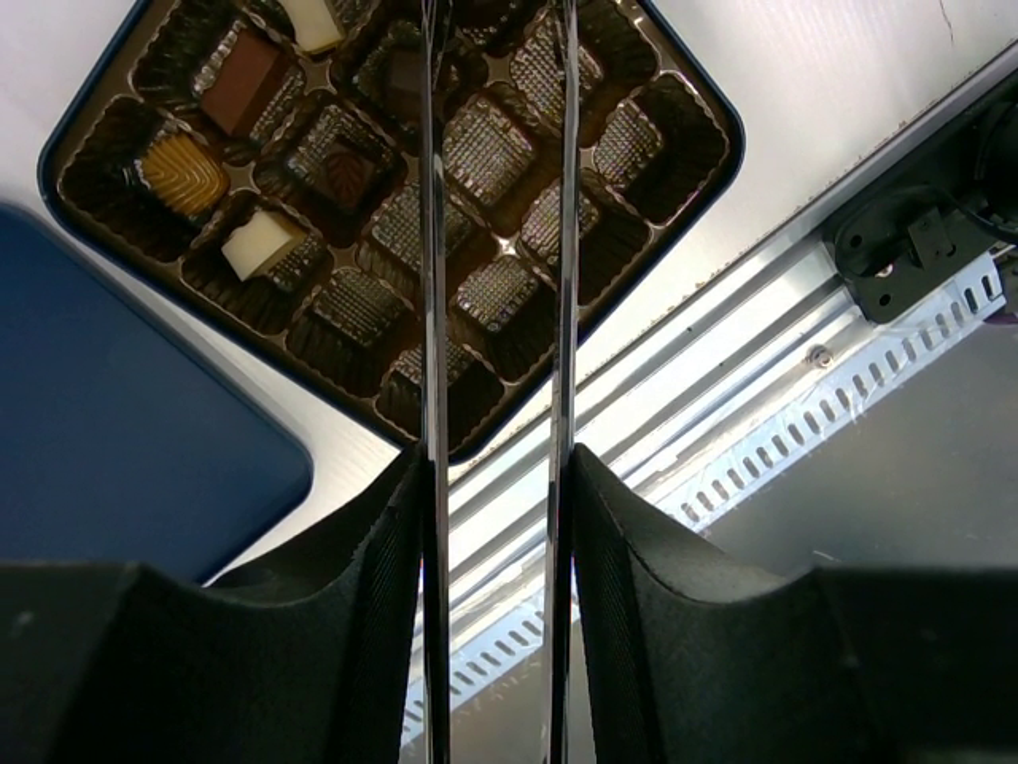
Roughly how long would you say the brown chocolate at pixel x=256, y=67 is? Somewhere around 35 millimeters.
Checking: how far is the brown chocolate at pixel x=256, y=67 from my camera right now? Around 219 millimeters.
